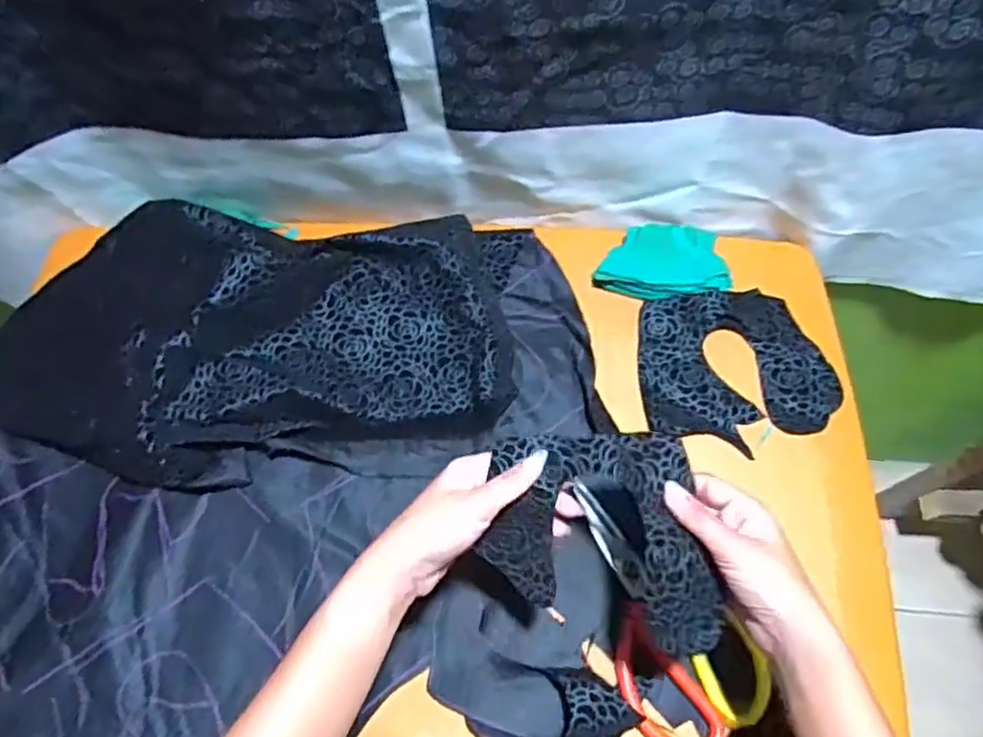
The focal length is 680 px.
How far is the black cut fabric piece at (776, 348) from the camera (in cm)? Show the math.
Opposite edges: (639, 384), (841, 384)
Real size ≈ 17.9 cm
Apparent size = 841 − 639 = 202 px
Depth = focal length × real size / apparent size = 680 × 17.9 / 202 = 60.3 cm
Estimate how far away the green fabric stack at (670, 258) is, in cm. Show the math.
Opposite edges: (592, 282), (727, 265)
Real size ≈ 12.7 cm
Apparent size = √((727 − 592)² + (282 − 265)²) = 136 px
Depth = focal length × real size / apparent size = 680 × 12.7 / 136 = 63.5 cm
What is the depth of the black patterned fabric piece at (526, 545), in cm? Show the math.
Opposite edges: (473, 551), (707, 553)
Real size ≈ 14.8 cm
Apparent size = √((707 − 473)² + (553 − 551)²) = 234 px
Depth = focal length × real size / apparent size = 680 × 14.8 / 234 = 43.0 cm
